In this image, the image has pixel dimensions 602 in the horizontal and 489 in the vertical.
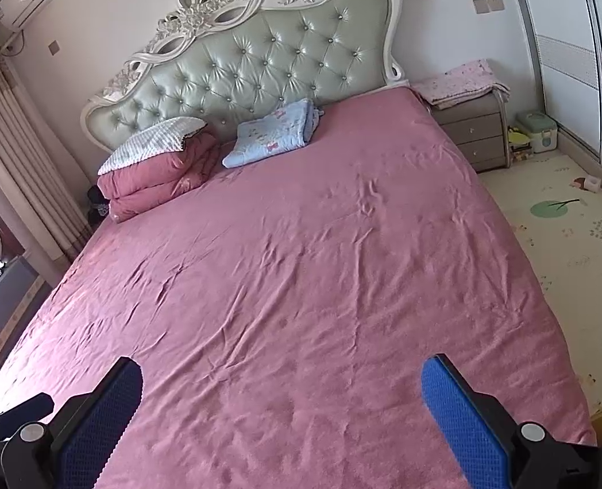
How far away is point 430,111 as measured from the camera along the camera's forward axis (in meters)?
1.623

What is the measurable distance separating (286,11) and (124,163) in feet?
3.923

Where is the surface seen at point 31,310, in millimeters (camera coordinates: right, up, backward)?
(-1722, -405, -1749)

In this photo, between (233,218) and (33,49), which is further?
(33,49)

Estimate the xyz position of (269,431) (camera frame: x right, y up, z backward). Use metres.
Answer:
(-0.052, -0.325, -0.550)

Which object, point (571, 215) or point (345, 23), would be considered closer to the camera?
point (571, 215)

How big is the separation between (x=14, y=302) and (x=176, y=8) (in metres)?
2.084

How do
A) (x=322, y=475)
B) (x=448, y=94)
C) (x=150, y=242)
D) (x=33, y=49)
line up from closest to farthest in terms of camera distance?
(x=322, y=475), (x=150, y=242), (x=448, y=94), (x=33, y=49)

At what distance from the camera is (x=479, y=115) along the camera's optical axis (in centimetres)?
159.2

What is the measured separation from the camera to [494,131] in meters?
1.624

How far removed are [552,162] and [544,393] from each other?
177.1 cm

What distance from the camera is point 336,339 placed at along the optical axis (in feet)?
2.186

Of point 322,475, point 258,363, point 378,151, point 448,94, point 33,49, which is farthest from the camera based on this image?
point 33,49

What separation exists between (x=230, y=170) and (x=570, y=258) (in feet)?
5.322

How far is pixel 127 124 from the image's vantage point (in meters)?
2.040

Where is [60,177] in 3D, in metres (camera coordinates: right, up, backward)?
(-1.731, 0.510, -2.100)

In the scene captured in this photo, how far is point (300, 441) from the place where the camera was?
1.693 feet

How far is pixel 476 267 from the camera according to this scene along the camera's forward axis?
663 mm

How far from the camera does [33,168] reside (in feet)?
6.109

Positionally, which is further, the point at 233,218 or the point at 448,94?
the point at 448,94

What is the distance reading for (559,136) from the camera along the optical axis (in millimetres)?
1634

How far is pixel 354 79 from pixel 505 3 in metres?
1.119

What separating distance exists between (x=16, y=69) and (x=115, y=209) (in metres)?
1.648
